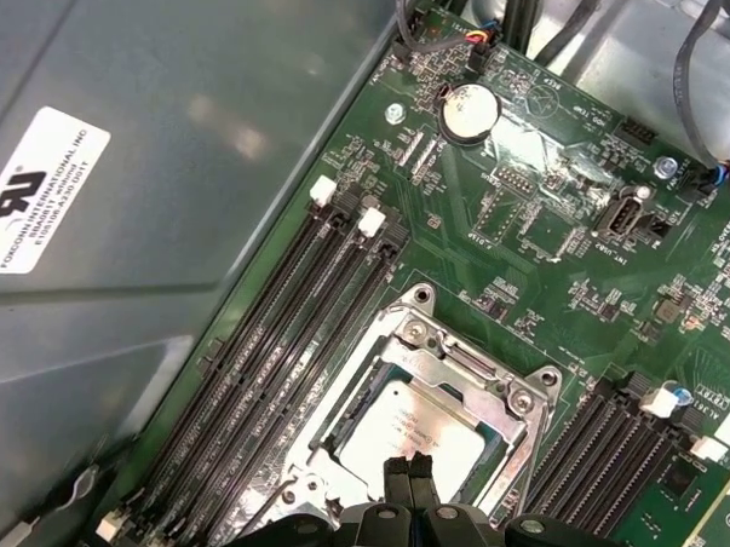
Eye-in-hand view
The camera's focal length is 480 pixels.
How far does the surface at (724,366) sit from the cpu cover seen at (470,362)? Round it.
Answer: 4 inches.
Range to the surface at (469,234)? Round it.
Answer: 7 inches.
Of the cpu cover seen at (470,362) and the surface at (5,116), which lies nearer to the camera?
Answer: The surface at (5,116).
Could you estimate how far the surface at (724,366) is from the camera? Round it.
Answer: 7 inches.
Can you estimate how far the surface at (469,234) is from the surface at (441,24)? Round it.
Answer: 3 inches.
